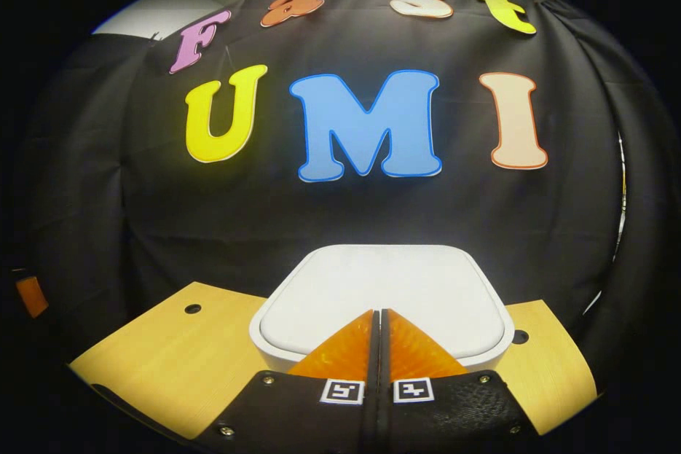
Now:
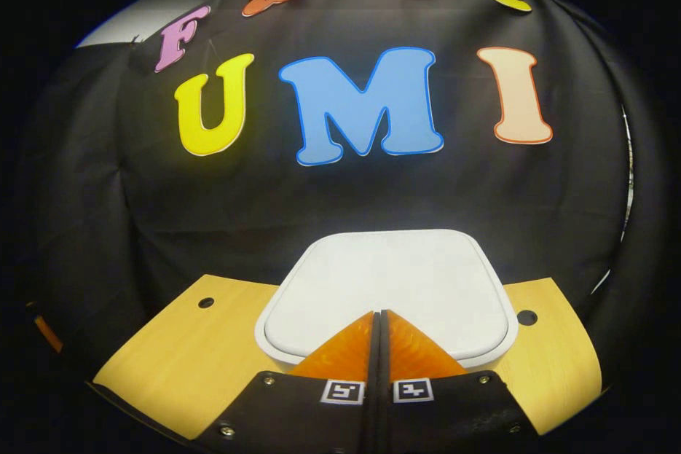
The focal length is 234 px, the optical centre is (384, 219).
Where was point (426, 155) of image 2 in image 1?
[424, 178]
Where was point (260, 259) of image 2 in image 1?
[251, 272]
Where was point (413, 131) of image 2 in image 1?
[413, 154]
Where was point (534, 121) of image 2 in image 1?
[531, 146]
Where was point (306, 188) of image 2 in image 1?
[305, 203]
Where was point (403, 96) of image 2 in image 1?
[405, 119]
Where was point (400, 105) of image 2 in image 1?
[402, 127]
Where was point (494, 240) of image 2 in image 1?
[488, 261]
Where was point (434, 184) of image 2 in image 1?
[430, 205]
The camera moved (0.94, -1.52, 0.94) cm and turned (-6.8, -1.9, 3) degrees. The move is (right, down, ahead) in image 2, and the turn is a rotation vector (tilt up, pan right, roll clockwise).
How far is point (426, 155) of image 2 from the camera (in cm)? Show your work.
In image 1: (424, 178)
Lens distortion: too large to triangulate
Estimated depth ~ 49.3 cm
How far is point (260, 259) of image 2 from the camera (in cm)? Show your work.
In image 1: (251, 272)
Lens distortion: too large to triangulate
Estimated depth ~ 62.1 cm
